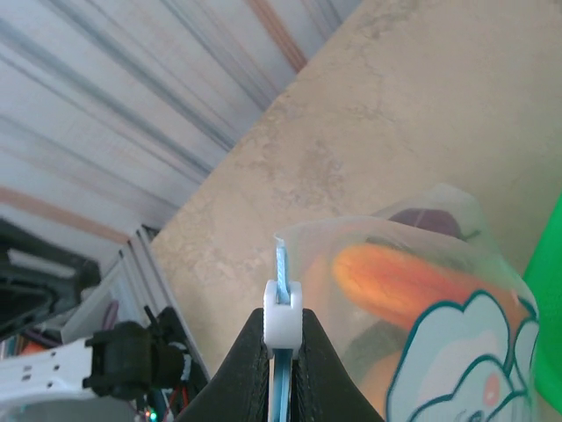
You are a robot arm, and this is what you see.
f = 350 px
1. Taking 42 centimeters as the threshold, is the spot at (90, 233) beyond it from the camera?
Yes
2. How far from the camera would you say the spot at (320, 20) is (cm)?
Depth: 69 centimeters.
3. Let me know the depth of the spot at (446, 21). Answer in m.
The camera is 0.53 meters from the spot at (446, 21).
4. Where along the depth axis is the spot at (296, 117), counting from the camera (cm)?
The depth is 62 centimeters.
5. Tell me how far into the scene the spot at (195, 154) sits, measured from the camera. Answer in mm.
711 millimeters or so.
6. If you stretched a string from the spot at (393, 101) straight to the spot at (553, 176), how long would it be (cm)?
About 23 centimeters.
